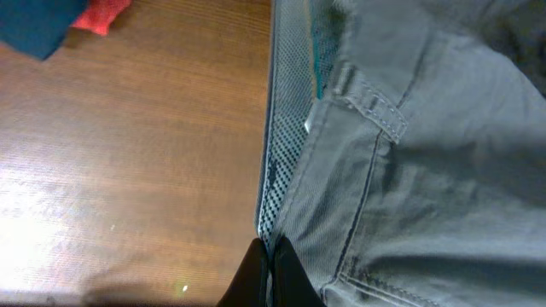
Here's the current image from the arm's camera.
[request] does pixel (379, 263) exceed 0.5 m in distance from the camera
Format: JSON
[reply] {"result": false}
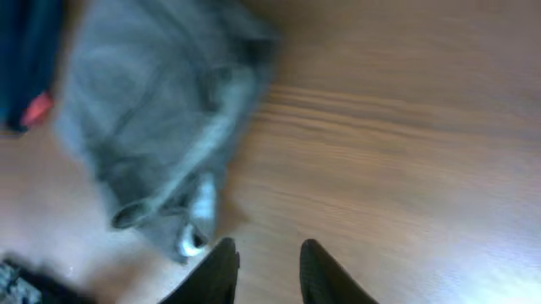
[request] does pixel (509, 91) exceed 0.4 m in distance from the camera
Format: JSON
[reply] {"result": false}
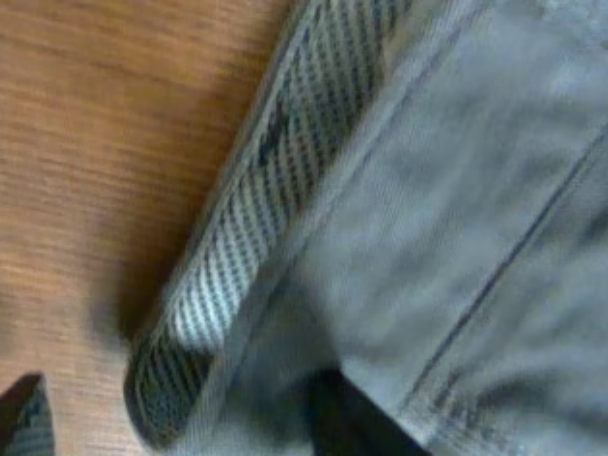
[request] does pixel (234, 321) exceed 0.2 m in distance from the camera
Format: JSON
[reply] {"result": false}
